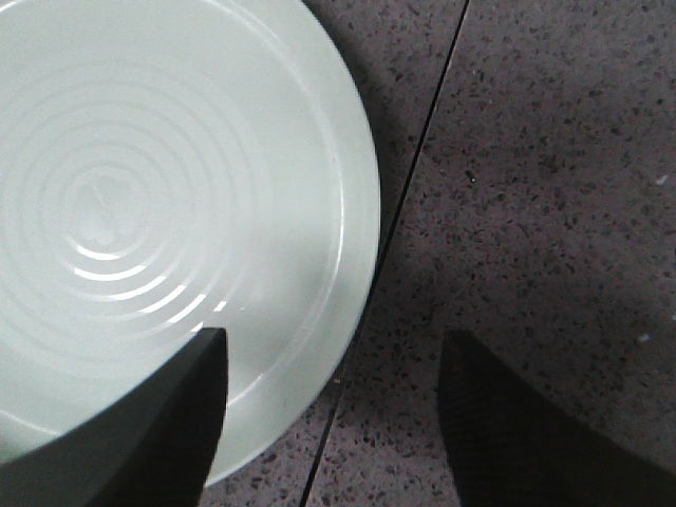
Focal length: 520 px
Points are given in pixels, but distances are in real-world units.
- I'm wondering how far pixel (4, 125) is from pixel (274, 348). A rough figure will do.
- My estimate is 12 cm.
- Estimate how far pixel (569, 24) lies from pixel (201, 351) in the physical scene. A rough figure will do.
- ~16 cm
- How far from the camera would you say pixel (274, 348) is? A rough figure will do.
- It's roughly 17 cm from the lens.
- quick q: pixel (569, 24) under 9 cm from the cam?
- no
